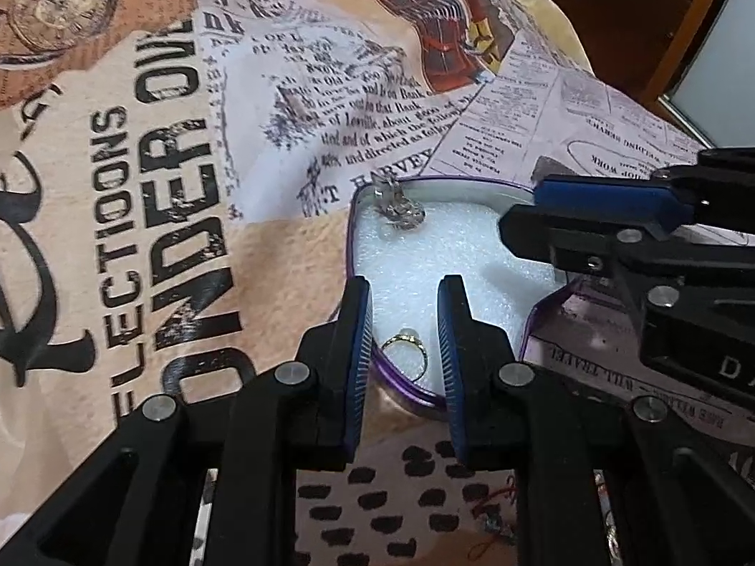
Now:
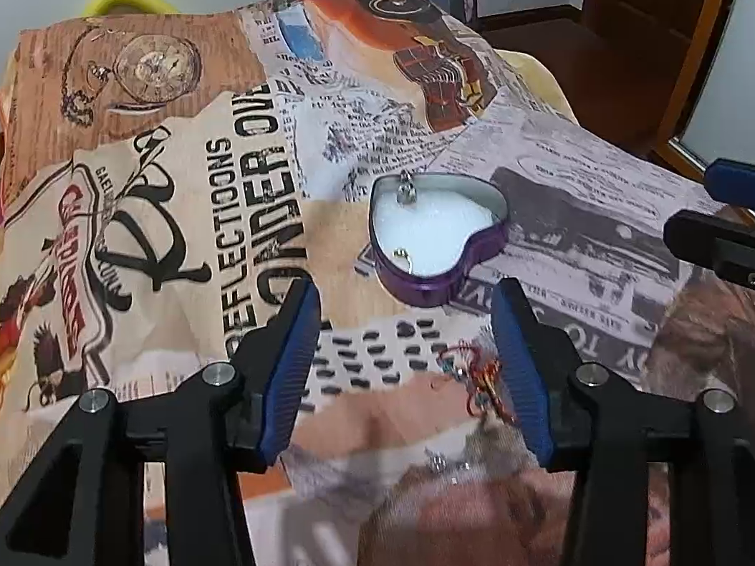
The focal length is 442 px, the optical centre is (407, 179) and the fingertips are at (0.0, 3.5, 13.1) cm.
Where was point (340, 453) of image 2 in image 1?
out of view
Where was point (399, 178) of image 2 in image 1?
[392, 187]
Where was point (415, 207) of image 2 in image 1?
[423, 233]
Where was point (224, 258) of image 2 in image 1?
[113, 324]
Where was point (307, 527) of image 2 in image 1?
out of view
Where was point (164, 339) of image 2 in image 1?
[37, 476]
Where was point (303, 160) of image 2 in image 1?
[235, 142]
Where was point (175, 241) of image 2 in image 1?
[42, 293]
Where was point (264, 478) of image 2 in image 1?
out of view
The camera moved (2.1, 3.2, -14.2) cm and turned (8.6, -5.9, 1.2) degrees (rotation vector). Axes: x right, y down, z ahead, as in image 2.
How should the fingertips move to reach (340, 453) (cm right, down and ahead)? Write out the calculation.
Same point in image 1: out of view, so can't triangulate
Estimated depth ≈ 18.5 cm
Right of the camera ≈ -3.3 cm
Down from the camera ≈ 13.5 cm
Offset = (right, down, depth) - fingertips = (-3.3, 13.5, 18.5) - (0.0, 3.5, 13.1) = (-3.3, 10.0, 5.4) cm
Between the fingers? no
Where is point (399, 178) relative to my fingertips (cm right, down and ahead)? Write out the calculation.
Same point in image 1: (392, 187)
Lens distortion: small
With the camera's turn undone = (392, 187) rotated by (-8.6, 5.9, -1.2) degrees = (439, 254)
Shift in y = 254 - 178 = 76 px
Pixels from centre = 254 - 179 = 75 px
Depth = (focal length · move down - pixels from centre · move ahead) / shift = (442 · 3.2 - 75 · (-14.2)) / 76 = (1414.4 - (-1065)) / 76 = 2479.4 / 76 = 32.6 cm
Right of the camera = (x - centre x) · depth / focal length = (399 - 407) · 32.6 / 442 = -0.6 cm
Down from the camera = (y - centre y) · depth / focal length = (178 - 179) · 32.6 / 442 = -0.1 cm
Offset = (right, down, depth) - fingertips = (-0.6, -0.1, 32.6) - (0.0, 3.5, 13.1) = (-0.6, -3.6, 19.5) cm
Between the fingers? no
